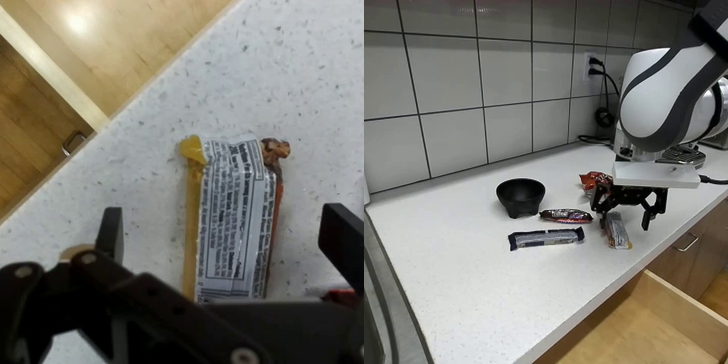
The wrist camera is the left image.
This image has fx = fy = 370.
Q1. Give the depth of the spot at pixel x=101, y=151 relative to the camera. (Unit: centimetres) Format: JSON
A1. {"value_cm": 17.9}

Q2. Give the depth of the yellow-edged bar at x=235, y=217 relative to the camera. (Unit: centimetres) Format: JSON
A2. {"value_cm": 17.0}

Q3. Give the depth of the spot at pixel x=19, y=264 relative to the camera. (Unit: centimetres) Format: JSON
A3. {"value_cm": 10.7}

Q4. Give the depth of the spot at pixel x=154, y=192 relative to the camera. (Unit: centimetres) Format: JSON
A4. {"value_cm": 18.9}

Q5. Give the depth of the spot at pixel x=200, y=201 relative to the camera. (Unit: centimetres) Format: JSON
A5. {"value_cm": 16.9}

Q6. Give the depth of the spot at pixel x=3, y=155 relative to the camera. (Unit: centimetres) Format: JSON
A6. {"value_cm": 102.1}

